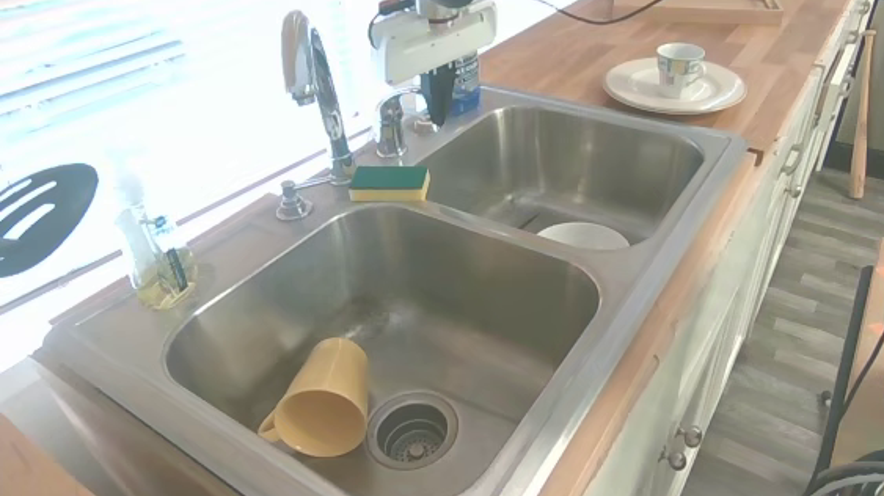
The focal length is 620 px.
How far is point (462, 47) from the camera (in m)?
0.84
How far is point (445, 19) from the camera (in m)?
0.78
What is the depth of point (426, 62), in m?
0.81
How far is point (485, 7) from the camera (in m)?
0.84
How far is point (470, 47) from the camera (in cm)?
85.5
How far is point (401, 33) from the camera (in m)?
0.76
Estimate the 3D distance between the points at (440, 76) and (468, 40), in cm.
6.2
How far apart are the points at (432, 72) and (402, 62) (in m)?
0.06
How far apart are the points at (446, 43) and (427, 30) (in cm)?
3.8
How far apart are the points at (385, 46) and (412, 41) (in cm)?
4.3
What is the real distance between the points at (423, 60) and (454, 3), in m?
0.17
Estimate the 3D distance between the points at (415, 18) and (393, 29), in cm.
3.6
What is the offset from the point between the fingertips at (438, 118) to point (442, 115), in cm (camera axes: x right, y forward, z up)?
0.6, -1.6, 0.2
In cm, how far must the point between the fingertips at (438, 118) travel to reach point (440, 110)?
2.4
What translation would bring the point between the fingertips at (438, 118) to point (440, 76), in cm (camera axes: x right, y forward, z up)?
0.8, -5.5, 5.0
